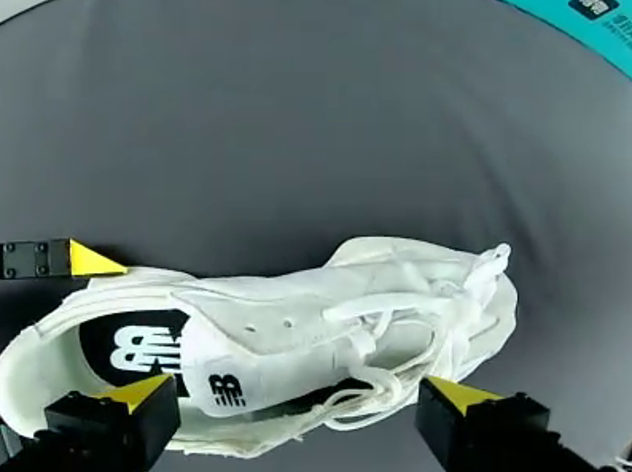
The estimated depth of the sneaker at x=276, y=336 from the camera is 0.114 meters.
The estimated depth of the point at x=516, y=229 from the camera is 0.249 meters.
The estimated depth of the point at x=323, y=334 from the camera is 0.117 meters.
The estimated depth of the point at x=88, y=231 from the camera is 0.187 meters.
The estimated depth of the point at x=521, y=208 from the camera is 0.251 meters.
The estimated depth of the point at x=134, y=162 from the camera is 0.195 meters.
